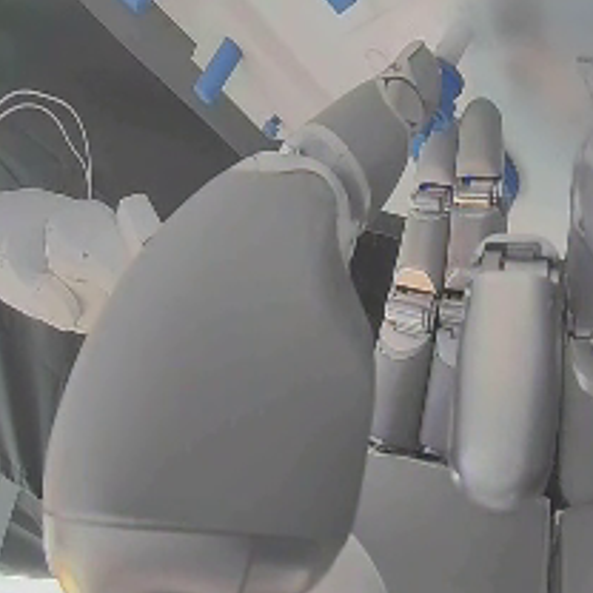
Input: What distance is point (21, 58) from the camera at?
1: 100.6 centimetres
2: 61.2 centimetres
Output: 1
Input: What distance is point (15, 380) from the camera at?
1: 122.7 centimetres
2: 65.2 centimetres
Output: 1
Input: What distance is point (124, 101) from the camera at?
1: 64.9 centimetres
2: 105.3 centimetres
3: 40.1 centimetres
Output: 2
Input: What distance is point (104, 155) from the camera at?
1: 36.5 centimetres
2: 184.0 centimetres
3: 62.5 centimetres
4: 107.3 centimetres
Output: 4
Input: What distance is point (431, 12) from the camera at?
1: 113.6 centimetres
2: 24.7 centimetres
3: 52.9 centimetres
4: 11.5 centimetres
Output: 4
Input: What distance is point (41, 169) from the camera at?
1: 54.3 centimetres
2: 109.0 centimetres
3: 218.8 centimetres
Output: 2
